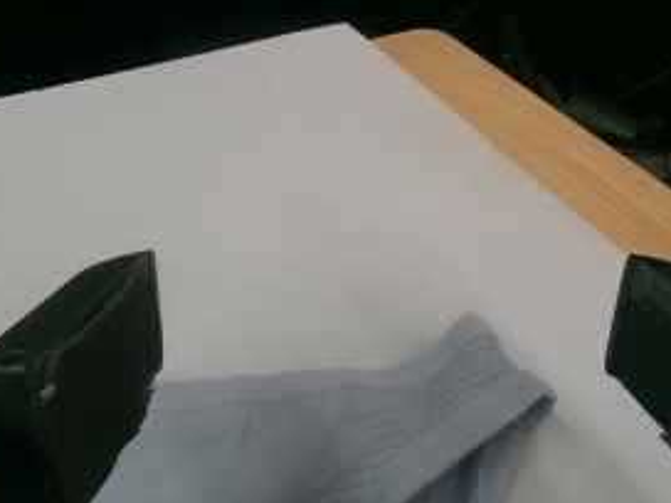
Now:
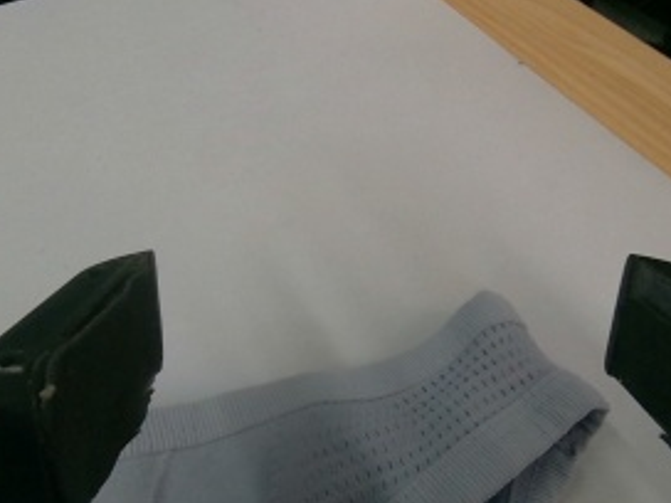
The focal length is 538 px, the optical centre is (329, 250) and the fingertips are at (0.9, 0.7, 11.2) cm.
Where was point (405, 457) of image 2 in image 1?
[406, 428]
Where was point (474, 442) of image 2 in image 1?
[459, 415]
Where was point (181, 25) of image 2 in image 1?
[226, 105]
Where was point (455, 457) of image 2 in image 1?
[445, 426]
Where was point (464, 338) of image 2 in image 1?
[455, 347]
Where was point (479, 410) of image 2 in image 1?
[464, 394]
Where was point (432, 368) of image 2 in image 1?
[432, 369]
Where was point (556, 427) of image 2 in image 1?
[517, 407]
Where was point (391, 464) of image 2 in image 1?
[393, 433]
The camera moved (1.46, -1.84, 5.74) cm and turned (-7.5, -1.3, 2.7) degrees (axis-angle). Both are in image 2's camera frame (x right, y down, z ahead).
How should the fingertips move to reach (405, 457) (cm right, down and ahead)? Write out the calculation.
Match in image 1: (406, 428)
Lens distortion: small
Without the rotation = (406, 428) rotated by (7.5, 1.3, -2.7) degrees = (422, 349)
Disparity in y = 349 − 457 = -108 px
Pixels from centre = 349 − 250 = 99 px
Depth = (focal length × move down − pixels from centre × move ahead) ÷ disparity = (538 × (-1.84) − 99 × 5.74) ÷ (-108) = (-989.92 − 568.26) ÷ (-108) = -1558.18 ÷ (-108) = 14.4 cm
Right of the camera = (x − centre x) × depth ÷ focal length = (405 − 329) × 14.4 ÷ 538 = 2.0 cm
Down from the camera = (y − centre y) × depth ÷ focal length = (457 − 250) × 14.4 ÷ 538 = 5.5 cm
From the fingertips = (right, down, depth) − fingertips = (2.0, 5.5, 14.4) − (0.9, 0.7, 11.2) = (1.1, 4.8, 3.2) cm
Would the fingertips close on that exact spot? no
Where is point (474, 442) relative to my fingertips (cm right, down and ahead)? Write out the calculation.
Match in image 1: (459, 415)
Lens distortion: small
Without the rotation = (459, 415) rotated by (7.5, 1.3, -2.7) degrees = (474, 335)
Disparity in y = 335 − 442 = -107 px
Pixels from centre = 335 − 250 = 85 px
Depth = (focal length × move down − pixels from centre × move ahead) ÷ disparity = (538 × (-1.84) − 85 × 5.74) ÷ (-107) = (-989.92 − 487.9) ÷ (-107) = -1477.82 ÷ (-107) = 13.8 cm
Right of the camera = (x − centre x) × depth ÷ focal length = (474 − 329) × 13.8 ÷ 538 = 3.7 cm
Down from the camera = (y − centre y) × depth ÷ focal length = (442 − 250) × 13.8 ÷ 538 = 4.9 cm
From the fingertips = (right, down, depth) − fingertips = (3.7, 4.9, 13.8) − (0.9, 0.7, 11.2) = (2.8, 4.2, 2.6) cm
Would the fingertips close on that exact spot? no
